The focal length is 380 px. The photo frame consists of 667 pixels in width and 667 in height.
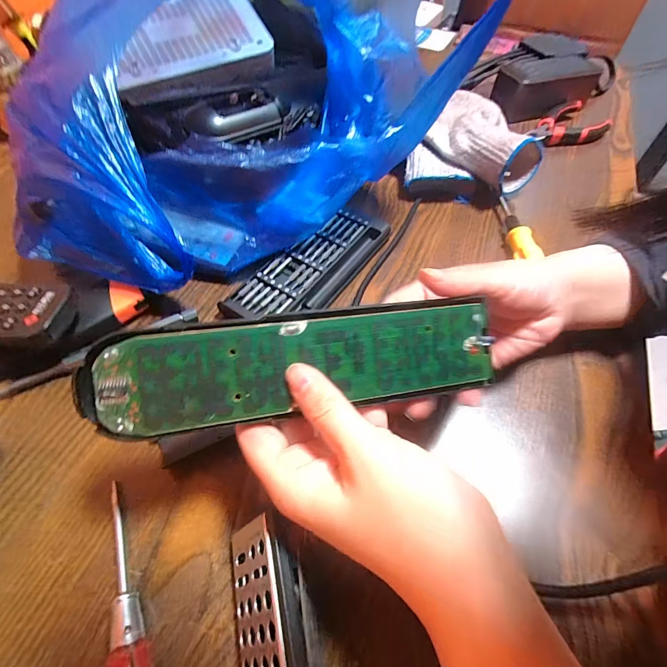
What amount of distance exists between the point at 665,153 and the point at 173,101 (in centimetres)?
175.3

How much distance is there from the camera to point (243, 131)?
311mm

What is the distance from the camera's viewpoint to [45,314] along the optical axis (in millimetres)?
231

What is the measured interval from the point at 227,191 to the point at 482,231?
234mm

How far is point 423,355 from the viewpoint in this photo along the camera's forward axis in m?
0.193

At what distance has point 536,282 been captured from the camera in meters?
0.214

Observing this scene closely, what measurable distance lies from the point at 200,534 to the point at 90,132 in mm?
245

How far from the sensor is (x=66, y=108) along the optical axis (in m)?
0.229

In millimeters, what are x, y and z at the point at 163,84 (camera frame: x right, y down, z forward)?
(-157, -229, 348)

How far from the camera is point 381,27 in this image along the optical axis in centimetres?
30.4

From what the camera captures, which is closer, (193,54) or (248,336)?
(248,336)

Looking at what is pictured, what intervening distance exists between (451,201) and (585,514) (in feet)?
0.970

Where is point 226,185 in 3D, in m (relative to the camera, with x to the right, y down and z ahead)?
(-0.080, -0.111, 0.283)

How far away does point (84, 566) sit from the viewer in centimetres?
19.4

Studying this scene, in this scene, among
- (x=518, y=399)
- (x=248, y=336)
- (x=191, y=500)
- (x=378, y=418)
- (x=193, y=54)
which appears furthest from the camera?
(x=193, y=54)

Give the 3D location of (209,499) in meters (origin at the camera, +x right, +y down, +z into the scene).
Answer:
(-0.070, 0.094, 0.214)

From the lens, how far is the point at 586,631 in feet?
0.614

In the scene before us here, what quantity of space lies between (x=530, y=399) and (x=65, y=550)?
0.956 feet

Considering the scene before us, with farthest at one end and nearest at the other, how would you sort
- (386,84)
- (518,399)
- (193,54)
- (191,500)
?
(193,54), (386,84), (518,399), (191,500)

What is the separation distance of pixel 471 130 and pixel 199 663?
1.444 ft

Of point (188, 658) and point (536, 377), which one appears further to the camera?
point (536, 377)

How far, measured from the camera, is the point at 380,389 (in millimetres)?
185
